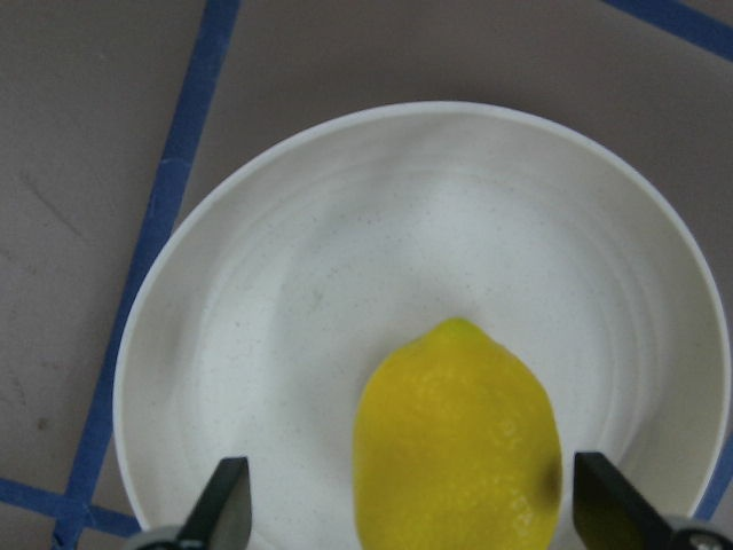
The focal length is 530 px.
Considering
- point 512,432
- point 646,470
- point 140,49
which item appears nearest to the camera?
point 512,432

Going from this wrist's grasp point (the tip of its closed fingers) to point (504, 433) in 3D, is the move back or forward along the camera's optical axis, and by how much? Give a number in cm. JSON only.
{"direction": "back", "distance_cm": 2.2}

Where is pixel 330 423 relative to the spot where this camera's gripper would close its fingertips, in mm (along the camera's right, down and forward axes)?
(-26, -4, 32)

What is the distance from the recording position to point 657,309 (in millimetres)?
182

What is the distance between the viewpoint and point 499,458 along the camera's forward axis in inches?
5.36

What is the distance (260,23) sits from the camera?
167 mm

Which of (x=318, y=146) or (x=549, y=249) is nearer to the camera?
(x=318, y=146)

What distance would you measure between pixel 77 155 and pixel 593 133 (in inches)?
6.75

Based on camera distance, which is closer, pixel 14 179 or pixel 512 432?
pixel 512 432

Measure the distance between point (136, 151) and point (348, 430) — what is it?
0.393ft

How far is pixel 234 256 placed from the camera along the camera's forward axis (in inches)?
6.81

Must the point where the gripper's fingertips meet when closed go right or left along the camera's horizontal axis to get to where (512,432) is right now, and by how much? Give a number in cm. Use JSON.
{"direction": "right", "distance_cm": 2.6}

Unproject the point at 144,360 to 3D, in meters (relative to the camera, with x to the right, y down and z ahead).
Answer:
(-0.069, 0.026, 0.164)

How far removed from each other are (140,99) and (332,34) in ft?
0.212

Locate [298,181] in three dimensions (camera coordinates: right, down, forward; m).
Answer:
(-0.022, -0.029, 0.166)

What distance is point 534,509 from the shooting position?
0.137m

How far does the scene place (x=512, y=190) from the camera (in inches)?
6.97

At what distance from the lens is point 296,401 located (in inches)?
7.48

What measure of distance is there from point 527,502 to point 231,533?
0.074 m

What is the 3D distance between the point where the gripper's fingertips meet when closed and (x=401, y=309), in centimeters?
5.2

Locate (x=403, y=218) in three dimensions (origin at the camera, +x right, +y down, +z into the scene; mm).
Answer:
(12, -19, 179)

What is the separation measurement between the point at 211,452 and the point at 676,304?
16.7cm

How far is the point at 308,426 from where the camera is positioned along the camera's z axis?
7.56 inches

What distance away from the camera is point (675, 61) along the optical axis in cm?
17.7

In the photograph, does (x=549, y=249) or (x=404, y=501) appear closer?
(x=404, y=501)

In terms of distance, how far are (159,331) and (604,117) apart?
0.530 ft

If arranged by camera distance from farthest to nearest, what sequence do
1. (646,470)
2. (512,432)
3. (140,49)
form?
(646,470)
(140,49)
(512,432)
